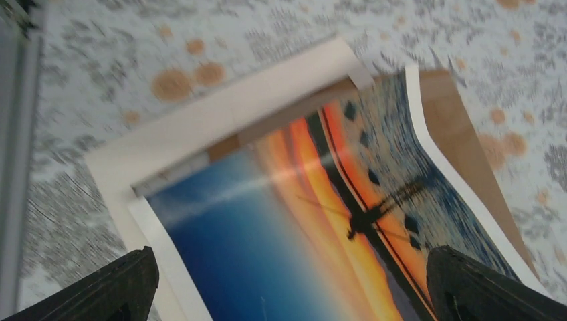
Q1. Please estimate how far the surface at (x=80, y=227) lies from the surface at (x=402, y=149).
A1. around 12.4 in

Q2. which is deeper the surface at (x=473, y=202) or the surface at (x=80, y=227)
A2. the surface at (x=473, y=202)

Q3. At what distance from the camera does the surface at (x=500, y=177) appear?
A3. around 12.9 in

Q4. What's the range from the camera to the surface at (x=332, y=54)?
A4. around 13.4 in

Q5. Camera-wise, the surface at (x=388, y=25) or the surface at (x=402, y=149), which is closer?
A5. the surface at (x=402, y=149)

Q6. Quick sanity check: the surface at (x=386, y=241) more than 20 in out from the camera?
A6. no

